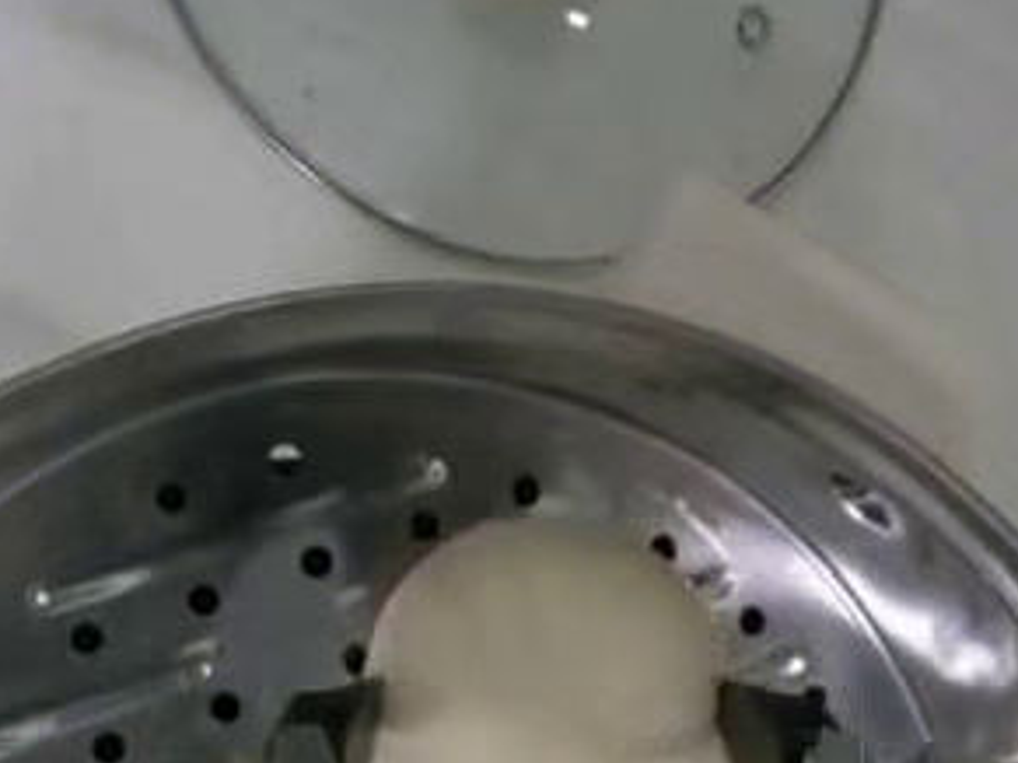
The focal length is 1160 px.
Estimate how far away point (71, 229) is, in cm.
39.4
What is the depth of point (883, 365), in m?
0.458
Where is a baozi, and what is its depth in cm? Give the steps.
Pixel: (550, 673)
Endpoints: (369, 668), (722, 668)
Size in pixels = 722 − 369 = 353 px
Physical size ≈ 7.2 cm
Distance = focal length × physical size / size in pixels = 1160 × 7.2 / 353 = 23.7 cm
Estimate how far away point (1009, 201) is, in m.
0.477
